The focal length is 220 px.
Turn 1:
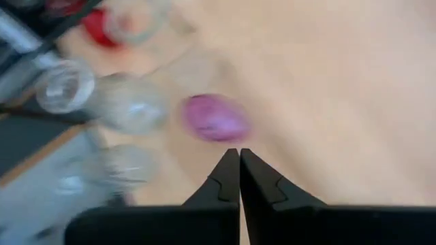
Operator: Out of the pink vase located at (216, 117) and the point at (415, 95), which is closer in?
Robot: the pink vase located at (216, 117)
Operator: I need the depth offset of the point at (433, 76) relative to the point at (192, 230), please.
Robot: 236 millimetres
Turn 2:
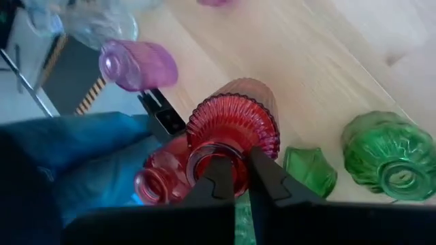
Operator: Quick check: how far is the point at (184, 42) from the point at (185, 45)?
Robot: 5 millimetres
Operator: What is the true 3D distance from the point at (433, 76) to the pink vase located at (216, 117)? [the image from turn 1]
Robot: 280 millimetres
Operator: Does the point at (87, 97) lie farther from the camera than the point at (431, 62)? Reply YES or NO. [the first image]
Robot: NO
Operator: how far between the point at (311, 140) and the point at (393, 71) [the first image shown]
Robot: 137 millimetres
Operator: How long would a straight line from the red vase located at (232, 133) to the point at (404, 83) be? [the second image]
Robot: 228 millimetres
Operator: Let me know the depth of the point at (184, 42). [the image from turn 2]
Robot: 274 millimetres
